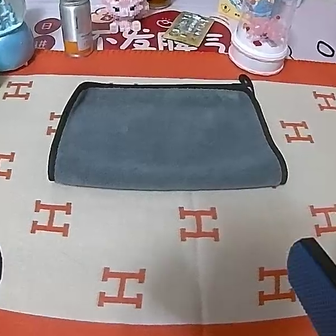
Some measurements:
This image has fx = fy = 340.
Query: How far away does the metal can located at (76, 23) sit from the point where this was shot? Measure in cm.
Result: Depth: 53.7 cm.
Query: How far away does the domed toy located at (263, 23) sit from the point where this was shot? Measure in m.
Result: Somewhere near 0.507 m.
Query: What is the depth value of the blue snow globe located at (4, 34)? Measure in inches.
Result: 20.2 in.
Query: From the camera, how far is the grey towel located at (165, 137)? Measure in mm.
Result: I'd estimate 460 mm.
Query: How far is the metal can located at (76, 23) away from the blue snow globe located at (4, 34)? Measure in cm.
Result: About 12.3 cm apart.
